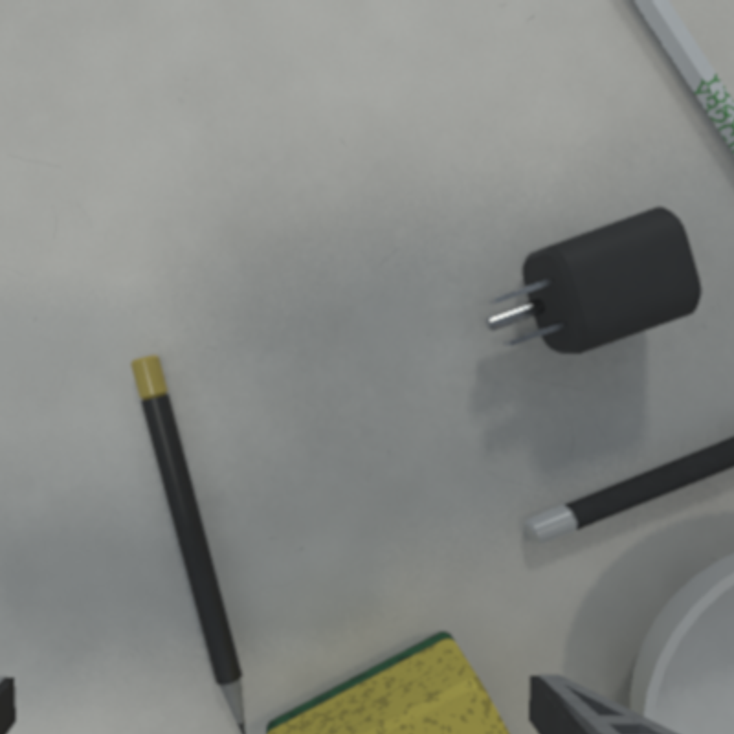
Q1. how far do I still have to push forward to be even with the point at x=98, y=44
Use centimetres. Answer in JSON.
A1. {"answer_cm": 9.9}

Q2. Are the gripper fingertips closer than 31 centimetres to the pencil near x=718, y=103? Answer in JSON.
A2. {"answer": true}

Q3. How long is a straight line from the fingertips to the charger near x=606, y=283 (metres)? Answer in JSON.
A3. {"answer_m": 0.140}

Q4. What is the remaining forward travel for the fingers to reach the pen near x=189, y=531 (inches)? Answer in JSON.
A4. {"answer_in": 3.6}

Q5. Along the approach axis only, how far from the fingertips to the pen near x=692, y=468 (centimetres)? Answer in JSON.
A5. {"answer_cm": 9.1}

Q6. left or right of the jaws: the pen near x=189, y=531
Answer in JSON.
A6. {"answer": "left"}

